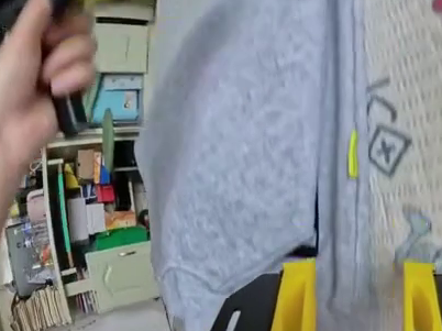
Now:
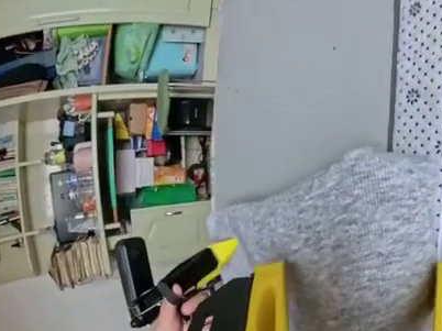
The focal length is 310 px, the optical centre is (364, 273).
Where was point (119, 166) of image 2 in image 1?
[71, 213]
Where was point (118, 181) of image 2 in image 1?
[71, 228]
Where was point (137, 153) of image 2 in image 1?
[88, 201]
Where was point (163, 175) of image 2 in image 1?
[114, 220]
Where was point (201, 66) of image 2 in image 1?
[141, 111]
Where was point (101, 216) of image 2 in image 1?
[57, 263]
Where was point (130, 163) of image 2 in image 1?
[81, 211]
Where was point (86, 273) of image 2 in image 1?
[47, 322]
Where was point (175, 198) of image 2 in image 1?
[127, 239]
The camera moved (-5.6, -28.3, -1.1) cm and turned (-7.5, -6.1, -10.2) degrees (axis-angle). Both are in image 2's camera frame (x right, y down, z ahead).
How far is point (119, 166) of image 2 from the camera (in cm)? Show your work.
Same point in image 1: (71, 213)
Lens distortion: too large to triangulate
Estimated depth: about 218.6 cm
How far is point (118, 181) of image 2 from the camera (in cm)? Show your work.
Same point in image 1: (71, 228)
Lens distortion: too large to triangulate
Estimated depth: about 220.7 cm
